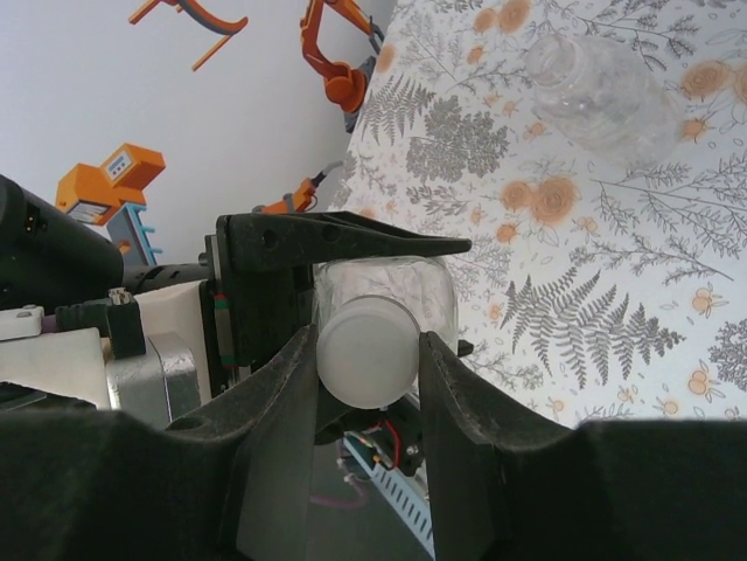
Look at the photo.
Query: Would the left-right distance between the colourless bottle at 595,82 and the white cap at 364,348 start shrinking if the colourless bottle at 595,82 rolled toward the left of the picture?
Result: Yes.
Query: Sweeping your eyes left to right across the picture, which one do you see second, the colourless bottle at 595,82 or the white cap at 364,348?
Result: The colourless bottle.
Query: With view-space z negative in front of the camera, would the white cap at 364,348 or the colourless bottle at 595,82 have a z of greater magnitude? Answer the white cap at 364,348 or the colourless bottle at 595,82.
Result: The colourless bottle.
